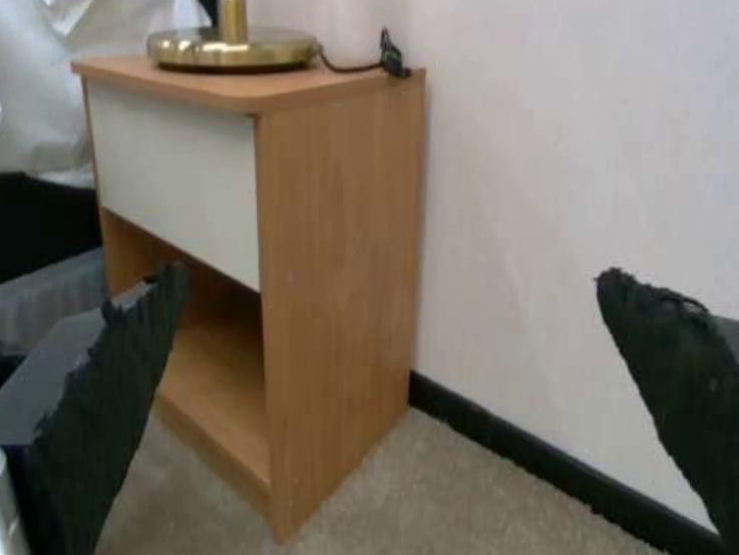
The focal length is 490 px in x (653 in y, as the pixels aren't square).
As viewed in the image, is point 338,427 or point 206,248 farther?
point 338,427

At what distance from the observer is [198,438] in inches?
29.29

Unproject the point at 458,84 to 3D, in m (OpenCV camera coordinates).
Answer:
(0.127, -0.205, 0.699)

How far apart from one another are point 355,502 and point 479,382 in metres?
0.247

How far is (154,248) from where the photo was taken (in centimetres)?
83.9

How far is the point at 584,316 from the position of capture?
0.666 metres

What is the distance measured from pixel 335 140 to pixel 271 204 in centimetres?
11.2

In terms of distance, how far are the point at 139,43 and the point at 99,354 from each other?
3.027 ft

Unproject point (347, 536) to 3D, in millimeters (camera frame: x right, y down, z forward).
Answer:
(-30, 268, 670)

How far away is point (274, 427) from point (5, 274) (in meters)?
0.487

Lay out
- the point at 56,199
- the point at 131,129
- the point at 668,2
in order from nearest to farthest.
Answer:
1. the point at 668,2
2. the point at 131,129
3. the point at 56,199

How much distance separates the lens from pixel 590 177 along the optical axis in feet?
2.031

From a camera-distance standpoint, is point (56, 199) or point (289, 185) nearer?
point (289, 185)

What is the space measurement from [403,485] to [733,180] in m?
0.510

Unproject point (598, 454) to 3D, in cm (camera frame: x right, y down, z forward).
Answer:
(32.6, 18.9, 70.2)

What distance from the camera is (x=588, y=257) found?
644mm

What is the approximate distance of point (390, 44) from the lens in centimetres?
73.0

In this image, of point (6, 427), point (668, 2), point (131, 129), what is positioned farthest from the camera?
point (131, 129)

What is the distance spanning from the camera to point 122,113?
630 mm

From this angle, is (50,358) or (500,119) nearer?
(50,358)

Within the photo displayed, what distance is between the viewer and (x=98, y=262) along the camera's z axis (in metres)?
0.838

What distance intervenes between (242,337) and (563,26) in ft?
2.105

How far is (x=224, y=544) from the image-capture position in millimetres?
650
